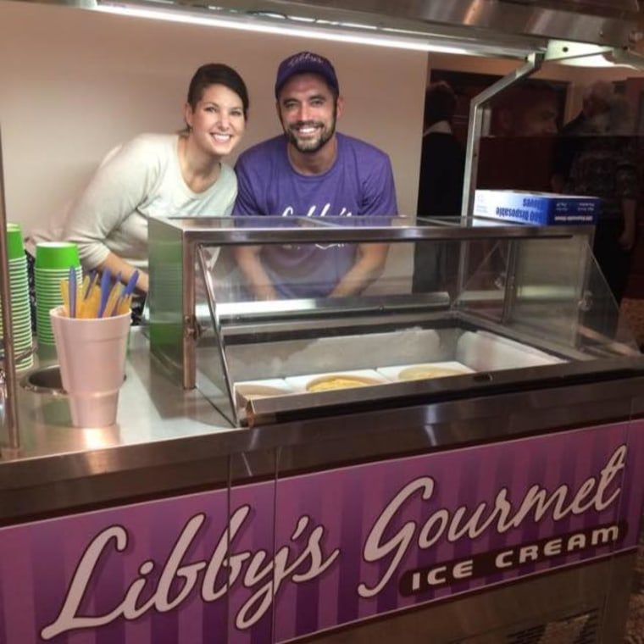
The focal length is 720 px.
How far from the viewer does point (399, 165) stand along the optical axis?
220cm

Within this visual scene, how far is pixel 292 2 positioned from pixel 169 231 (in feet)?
1.53

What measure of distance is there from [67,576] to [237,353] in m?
0.57

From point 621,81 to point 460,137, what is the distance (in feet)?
2.61

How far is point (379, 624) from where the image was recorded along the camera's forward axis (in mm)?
1430

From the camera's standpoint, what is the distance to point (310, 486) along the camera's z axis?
127cm

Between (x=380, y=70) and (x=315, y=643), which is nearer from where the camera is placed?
(x=315, y=643)

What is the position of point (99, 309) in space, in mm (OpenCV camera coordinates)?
(-343, -19, 1104)

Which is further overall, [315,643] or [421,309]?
[421,309]

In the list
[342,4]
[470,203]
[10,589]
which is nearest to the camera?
[10,589]

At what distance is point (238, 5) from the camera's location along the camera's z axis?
1.28 m

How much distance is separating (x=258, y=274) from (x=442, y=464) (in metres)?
0.54

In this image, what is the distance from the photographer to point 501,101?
194cm

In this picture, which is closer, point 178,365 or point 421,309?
point 178,365

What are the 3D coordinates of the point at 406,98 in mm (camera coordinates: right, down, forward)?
(252, -668, 2145)

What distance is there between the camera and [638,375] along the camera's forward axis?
1.57 metres

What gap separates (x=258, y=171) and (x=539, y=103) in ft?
2.58

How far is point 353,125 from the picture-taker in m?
2.09

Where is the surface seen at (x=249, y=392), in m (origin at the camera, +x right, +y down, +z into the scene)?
(-0.14, 0.14, 1.41)

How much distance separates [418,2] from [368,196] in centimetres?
80

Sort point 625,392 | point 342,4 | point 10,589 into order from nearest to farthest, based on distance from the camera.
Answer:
point 10,589 → point 342,4 → point 625,392

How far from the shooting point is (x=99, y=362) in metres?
1.09

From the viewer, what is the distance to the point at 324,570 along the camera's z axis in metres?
1.33
